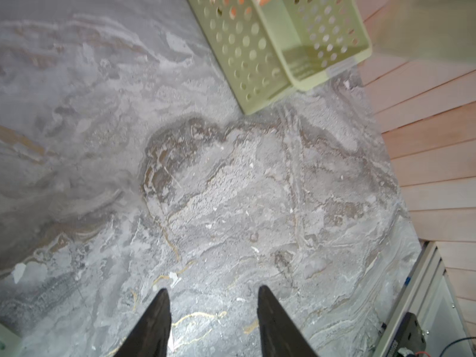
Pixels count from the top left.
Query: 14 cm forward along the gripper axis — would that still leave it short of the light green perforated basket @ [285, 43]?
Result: Yes
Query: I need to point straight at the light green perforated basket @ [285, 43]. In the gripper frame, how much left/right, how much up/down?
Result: 0.123 m right, 0.132 m up
